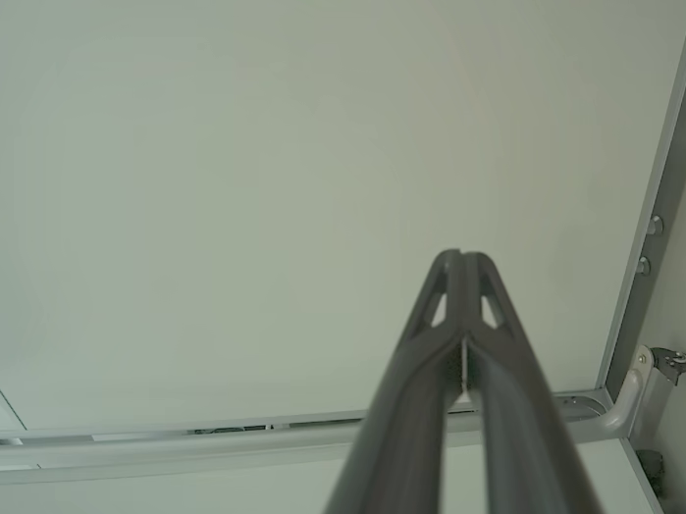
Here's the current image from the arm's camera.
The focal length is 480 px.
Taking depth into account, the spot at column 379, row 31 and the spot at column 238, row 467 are 75 centimeters apart.
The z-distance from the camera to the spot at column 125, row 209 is 79 centimeters.
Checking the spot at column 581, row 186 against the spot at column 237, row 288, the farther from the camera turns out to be the spot at column 237, row 288.
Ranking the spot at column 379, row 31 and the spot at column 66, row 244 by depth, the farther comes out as the spot at column 66, row 244.
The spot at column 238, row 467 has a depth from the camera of 90 centimeters.
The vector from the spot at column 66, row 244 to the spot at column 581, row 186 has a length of 80 centimeters.
